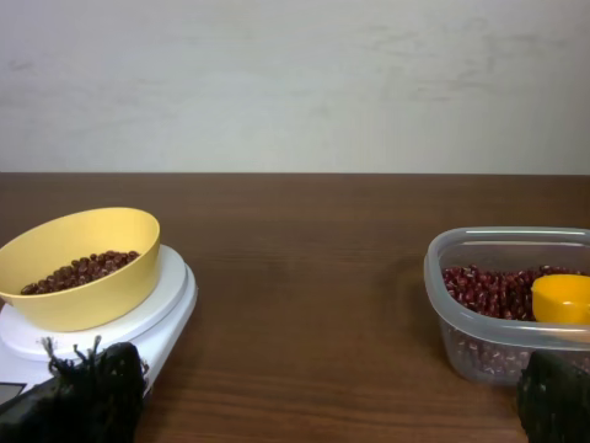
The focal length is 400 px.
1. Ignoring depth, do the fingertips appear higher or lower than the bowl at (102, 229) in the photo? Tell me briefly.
In the photo, the fingertips appear lower than the bowl at (102, 229).
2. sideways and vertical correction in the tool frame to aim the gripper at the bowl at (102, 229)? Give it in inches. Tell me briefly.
Go 8.3 in left and 3.3 in down.
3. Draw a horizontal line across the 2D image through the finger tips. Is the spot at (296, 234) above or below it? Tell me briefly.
The spot at (296, 234) appears above the finger tips in the 2D image.
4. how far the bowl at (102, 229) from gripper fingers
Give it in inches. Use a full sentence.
The distance from the fingertips to the bowl at (102, 229) is 13.2 in.
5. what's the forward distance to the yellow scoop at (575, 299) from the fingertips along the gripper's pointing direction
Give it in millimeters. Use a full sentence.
For the fingertips to be even with the yellow scoop at (575, 299), the arm must advance 163 mm.
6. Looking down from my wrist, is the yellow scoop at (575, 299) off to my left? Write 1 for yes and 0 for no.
0
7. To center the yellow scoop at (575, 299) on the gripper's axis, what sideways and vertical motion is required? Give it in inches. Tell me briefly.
Shift 6.7 in right and 3.8 in down.
